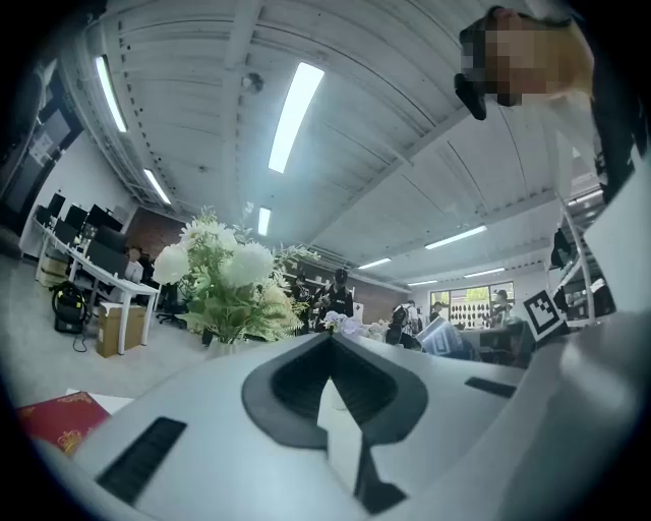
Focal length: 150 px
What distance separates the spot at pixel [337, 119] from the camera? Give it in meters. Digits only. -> 1.32
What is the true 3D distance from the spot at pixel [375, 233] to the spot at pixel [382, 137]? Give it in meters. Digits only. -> 2.16
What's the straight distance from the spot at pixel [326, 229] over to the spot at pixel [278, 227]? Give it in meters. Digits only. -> 1.43
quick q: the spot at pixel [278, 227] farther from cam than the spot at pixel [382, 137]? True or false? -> true
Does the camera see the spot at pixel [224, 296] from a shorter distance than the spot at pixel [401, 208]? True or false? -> true
